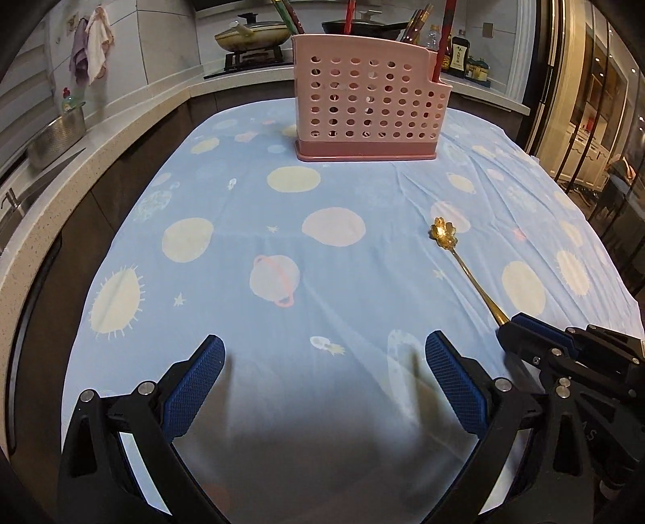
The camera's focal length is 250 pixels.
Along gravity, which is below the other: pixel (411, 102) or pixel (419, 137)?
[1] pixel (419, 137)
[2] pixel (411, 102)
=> [1] pixel (419, 137)
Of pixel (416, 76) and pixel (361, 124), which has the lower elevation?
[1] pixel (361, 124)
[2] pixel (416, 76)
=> [1] pixel (361, 124)
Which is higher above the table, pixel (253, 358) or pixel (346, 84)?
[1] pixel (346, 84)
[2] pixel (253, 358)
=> [1] pixel (346, 84)
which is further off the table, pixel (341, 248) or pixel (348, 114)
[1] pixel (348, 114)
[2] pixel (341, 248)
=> [1] pixel (348, 114)
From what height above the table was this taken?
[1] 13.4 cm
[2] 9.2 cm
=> [1] 13.4 cm
